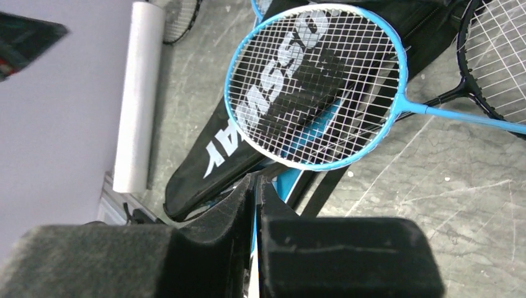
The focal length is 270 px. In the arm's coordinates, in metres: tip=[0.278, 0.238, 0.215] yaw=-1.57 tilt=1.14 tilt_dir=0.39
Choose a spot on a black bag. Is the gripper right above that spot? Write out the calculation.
Black bag: pixel (221, 158)
Spot straight below the gripper: (376, 182)
Offset right in the picture ≈ -0.221 m
Offset up in the picture ≈ 0.036 m
Picture right, in the arm's axes = (cos(yaw), sin(yaw)) = (cos(-1.57), sin(-1.57)) = (0.001, -1.000)
Picture up, in the arm's axes = (-sin(yaw), cos(yaw)) = (1.000, 0.001)
Move = offset right × picture right + offset up × picture up = -0.221 × (0.001, -1.000) + 0.036 × (1.000, 0.001) = (0.036, 0.221) m
Goal = tip + move = (0.278, 0.238) + (0.036, 0.221) = (0.314, 0.459) m
Distance to move = √(0.036² + 0.221²) = 0.224 m
Lined up (within 0.02 m)? 0.224 ≥ 0.02, so no
